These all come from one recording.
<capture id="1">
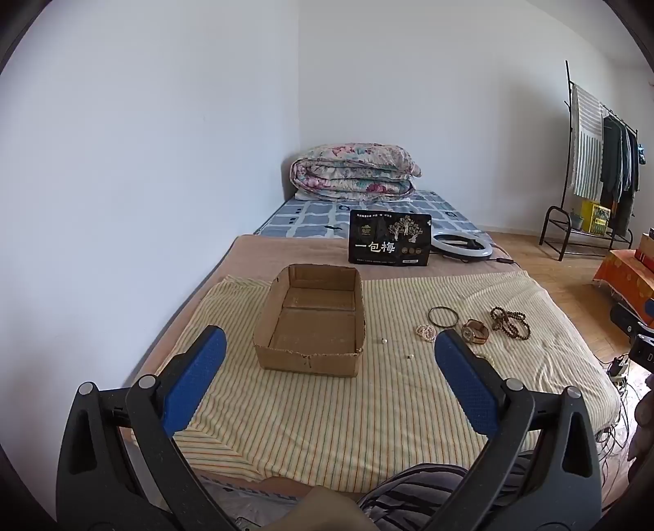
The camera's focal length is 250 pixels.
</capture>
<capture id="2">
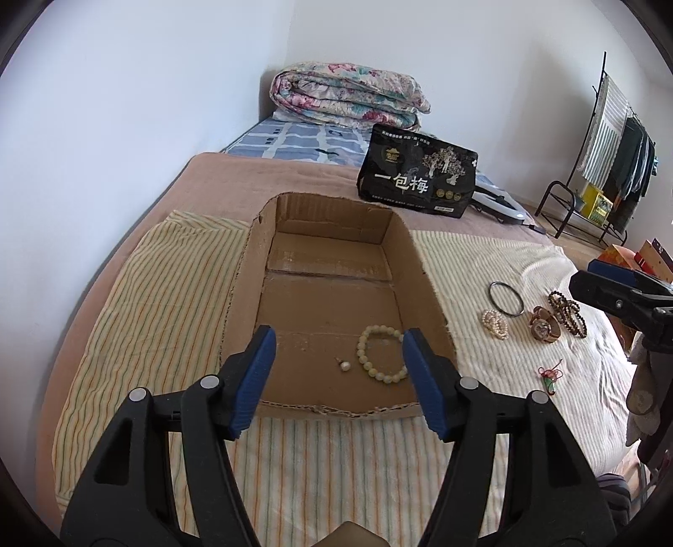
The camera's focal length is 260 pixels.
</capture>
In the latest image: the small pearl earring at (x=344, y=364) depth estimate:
0.2 meters.
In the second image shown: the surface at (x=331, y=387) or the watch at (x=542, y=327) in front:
The surface at (x=331, y=387).
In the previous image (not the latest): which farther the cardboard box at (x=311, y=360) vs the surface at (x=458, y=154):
The surface at (x=458, y=154).
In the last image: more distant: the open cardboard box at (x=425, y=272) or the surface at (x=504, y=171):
The surface at (x=504, y=171).
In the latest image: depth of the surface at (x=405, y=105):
1.0 meters.
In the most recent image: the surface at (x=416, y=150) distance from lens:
0.4 meters.
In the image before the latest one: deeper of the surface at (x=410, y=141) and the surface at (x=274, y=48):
The surface at (x=410, y=141).
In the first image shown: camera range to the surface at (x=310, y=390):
0.4 meters.
